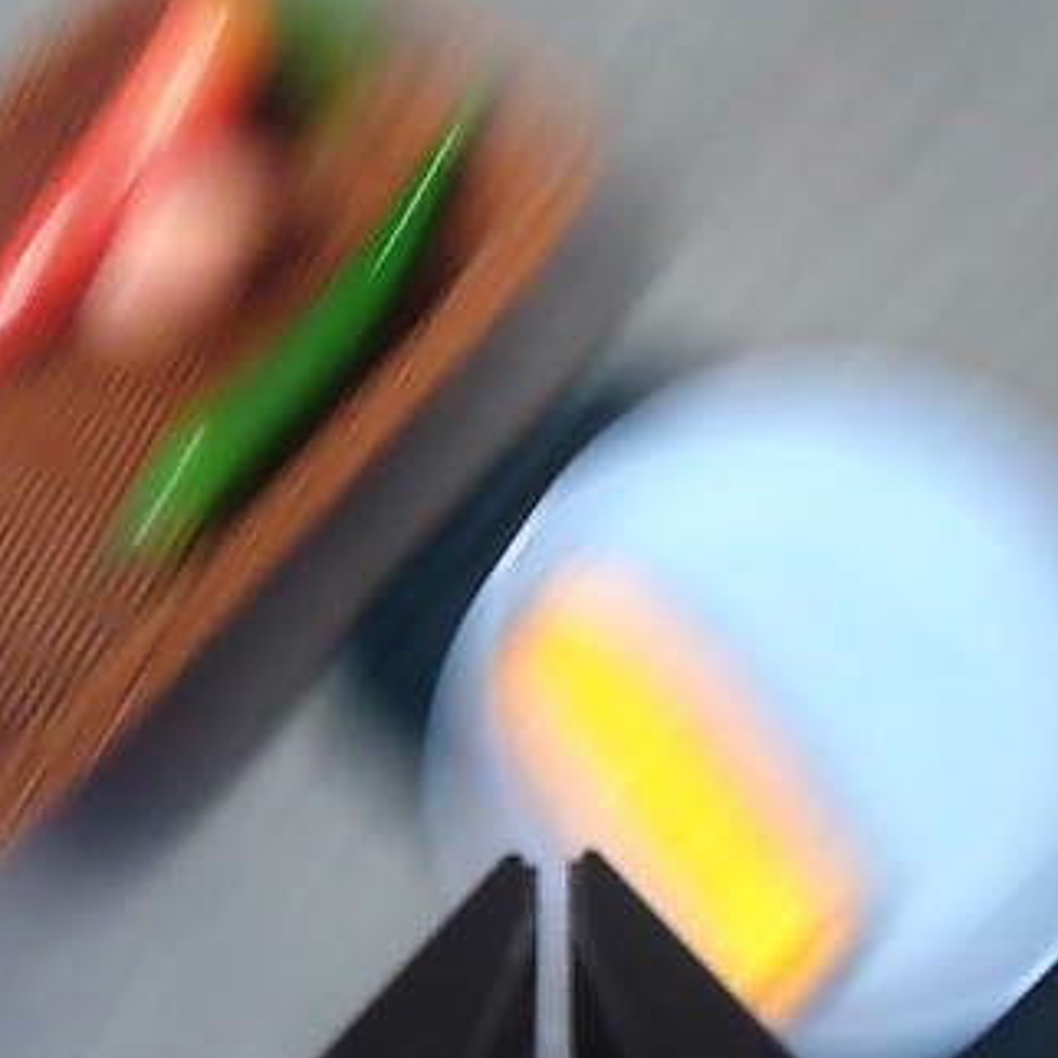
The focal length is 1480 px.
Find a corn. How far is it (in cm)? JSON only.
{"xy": [681, 786], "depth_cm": 40.9}
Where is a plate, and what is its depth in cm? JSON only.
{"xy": [1013, 648], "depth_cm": 47.3}
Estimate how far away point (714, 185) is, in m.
0.59
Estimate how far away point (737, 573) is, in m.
0.49
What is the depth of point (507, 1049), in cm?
9.4
